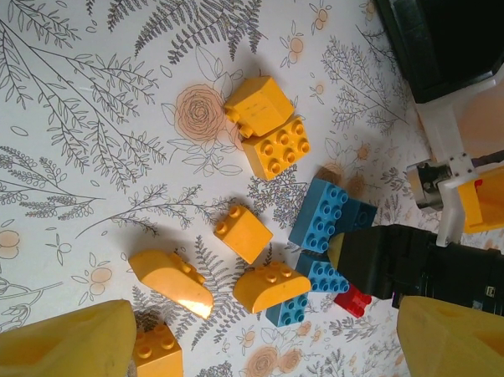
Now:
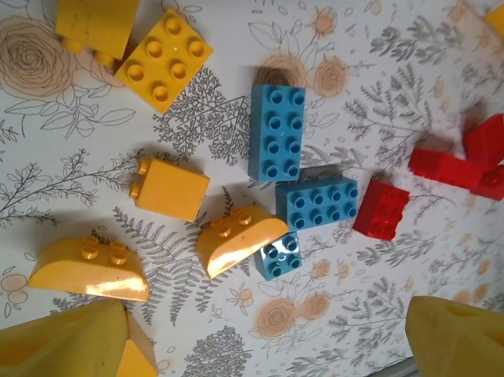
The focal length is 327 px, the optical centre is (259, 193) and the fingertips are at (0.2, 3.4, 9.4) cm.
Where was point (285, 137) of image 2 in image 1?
[327, 221]
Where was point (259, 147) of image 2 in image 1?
[309, 222]
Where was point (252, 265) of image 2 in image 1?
[264, 312]
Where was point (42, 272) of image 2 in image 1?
[156, 273]
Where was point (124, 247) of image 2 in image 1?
[195, 270]
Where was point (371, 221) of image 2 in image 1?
[352, 299]
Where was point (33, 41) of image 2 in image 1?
[207, 103]
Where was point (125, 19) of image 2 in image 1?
[284, 117]
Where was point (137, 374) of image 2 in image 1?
out of view
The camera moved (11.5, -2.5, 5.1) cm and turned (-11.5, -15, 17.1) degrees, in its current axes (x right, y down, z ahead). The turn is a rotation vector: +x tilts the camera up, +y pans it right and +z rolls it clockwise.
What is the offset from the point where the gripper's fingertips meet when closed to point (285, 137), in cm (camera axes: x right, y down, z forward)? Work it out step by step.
In image 1: (327, 221)
Lens distortion: small
With the camera's turn undone = (327, 221) rotated by (11.5, 15, -17.1) degrees = (420, 118)
Shift in x = 420 - 285 = 135 px
Pixels from centre = 420 - 259 = 161 px
Depth = (focal length * move right - pixels from centre * move ahead) / shift = (327 * 11.5 - 161 * 5.1) / 135 = (3760.5 - 821.1) / 135 = 2939.4 / 135 = 21.8 cm
Right of the camera = (x - centre x) * depth / focal length = (285 - 259) * 21.8 / 327 = 1.7 cm
Down from the camera = (y - centre y) * depth / focal length = (137 - 193) * 21.8 / 327 = -3.7 cm
From the fingertips = (right, down, depth) - fingertips = (1.7, -3.7, 21.8) - (0.2, 3.4, 9.4) = (1.5, -7.1, 12.4) cm
Is that point where the fingertips would close? no
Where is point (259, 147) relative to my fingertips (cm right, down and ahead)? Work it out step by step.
In image 1: (309, 222)
Lens distortion: small
With the camera's turn undone = (309, 222) rotated by (11.5, 15, -17.1) degrees = (399, 125)
Shift in x = 399 - 259 = 140 px
Pixels from centre = 399 - 259 = 140 px
Depth = (focal length * move right - pixels from centre * move ahead) / shift = (327 * 11.5 - 140 * 5.1) / 140 = (3760.5 - 714) / 140 = 3046.5 / 140 = 21.8 cm
Right of the camera = (x - centre x) * depth / focal length = (259 - 259) * 21.8 / 327 = 0.0 cm
Down from the camera = (y - centre y) * depth / focal length = (147 - 193) * 21.8 / 327 = -3.1 cm
From the fingertips = (right, down, depth) - fingertips = (0.0, -3.1, 21.8) - (0.2, 3.4, 9.4) = (-0.2, -6.5, 12.4) cm
Is that point where the fingertips would close? no
